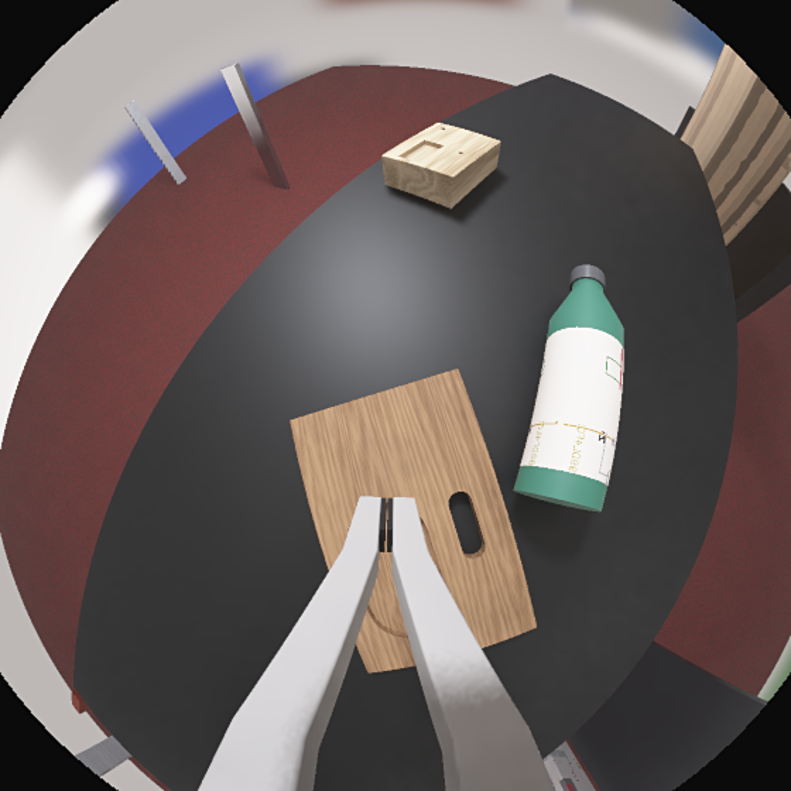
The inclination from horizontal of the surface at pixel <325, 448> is 0°.
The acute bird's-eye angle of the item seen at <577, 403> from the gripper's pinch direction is 72°.
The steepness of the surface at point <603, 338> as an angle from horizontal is 2°.
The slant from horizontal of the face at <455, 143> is 0°.
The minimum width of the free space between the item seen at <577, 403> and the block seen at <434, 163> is 13.4 cm.
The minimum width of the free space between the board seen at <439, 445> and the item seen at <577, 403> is 0.8 cm.
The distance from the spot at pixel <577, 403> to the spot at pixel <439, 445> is 8.8 cm.
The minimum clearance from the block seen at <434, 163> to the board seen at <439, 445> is 18.0 cm.
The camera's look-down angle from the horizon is 74°.
